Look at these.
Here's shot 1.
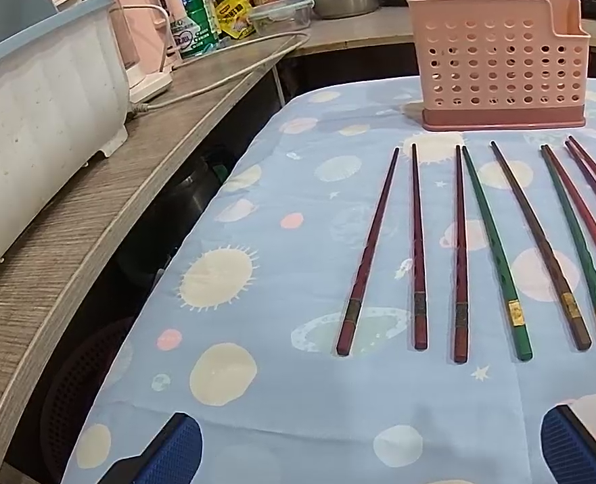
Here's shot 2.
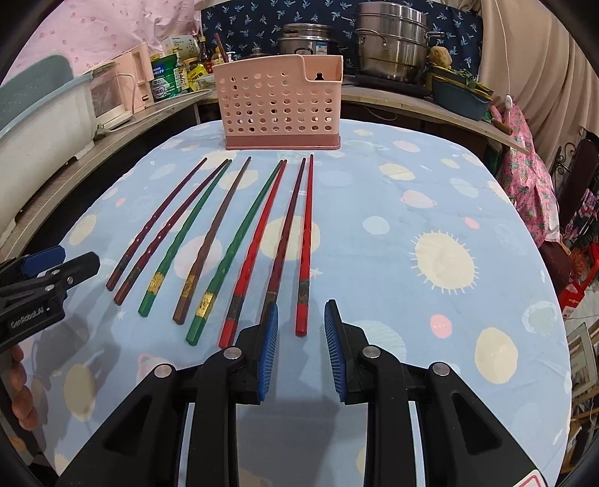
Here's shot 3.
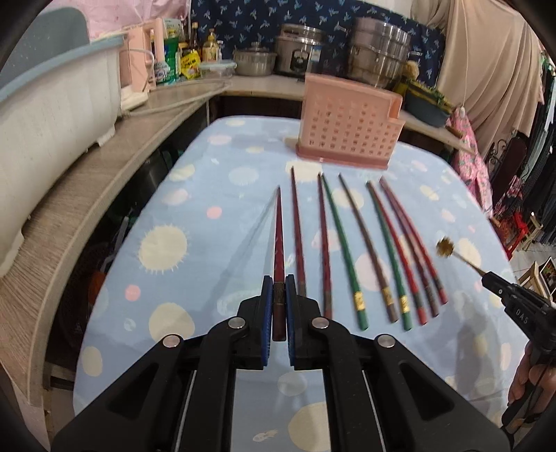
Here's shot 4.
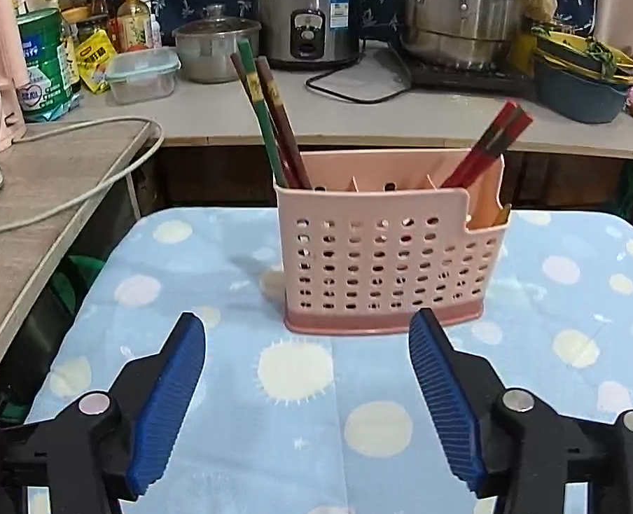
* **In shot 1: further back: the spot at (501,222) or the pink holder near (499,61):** pink holder near (499,61)
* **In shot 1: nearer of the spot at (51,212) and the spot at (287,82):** spot at (51,212)
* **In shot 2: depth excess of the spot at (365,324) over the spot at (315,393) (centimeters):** 2.8
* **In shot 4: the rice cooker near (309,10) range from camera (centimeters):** 76.3
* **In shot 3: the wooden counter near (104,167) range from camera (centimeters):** 21.1
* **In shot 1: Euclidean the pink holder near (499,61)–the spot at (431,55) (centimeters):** 6.9
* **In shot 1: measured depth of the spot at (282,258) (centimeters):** 32.0
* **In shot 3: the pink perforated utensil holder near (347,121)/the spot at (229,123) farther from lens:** spot at (229,123)
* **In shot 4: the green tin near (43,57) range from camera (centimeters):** 59.5
